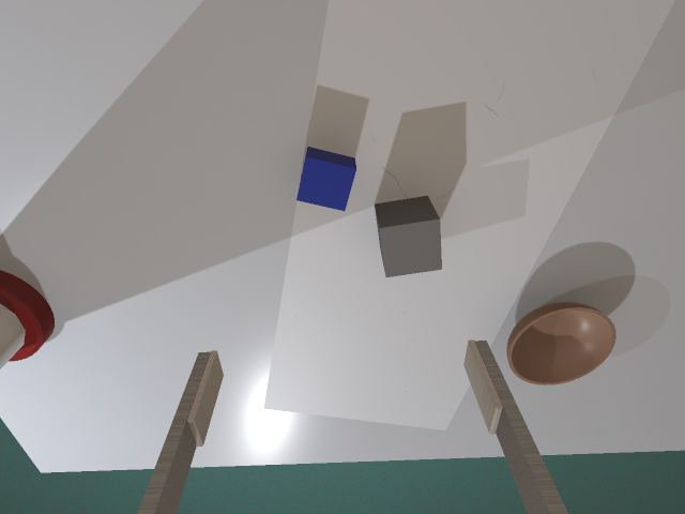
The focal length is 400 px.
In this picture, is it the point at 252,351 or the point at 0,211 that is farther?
the point at 252,351

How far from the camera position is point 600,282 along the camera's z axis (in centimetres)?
34.2

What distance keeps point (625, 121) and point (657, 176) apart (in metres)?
0.055

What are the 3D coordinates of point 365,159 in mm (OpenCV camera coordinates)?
(16, -70, 283)

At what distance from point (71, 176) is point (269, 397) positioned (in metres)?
0.266

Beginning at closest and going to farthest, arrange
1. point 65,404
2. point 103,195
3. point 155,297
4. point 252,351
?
1. point 103,195
2. point 155,297
3. point 252,351
4. point 65,404

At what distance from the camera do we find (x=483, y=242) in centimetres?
31.9

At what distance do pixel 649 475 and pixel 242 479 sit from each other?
2.041 meters

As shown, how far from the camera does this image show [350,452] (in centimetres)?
46.0

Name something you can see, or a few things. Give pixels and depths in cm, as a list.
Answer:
- block (326, 179): 26.5 cm
- bowl (560, 343): 37.2 cm

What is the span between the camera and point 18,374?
15.23 inches

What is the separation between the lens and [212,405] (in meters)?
0.125

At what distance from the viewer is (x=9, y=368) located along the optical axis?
38.3 cm

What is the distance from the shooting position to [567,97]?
0.865ft

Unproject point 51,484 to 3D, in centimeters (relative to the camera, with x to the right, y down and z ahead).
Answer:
(-143.2, 112.1, 196.1)

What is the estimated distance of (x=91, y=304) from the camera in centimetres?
34.5

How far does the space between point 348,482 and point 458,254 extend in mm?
2017

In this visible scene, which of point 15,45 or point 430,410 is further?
point 430,410
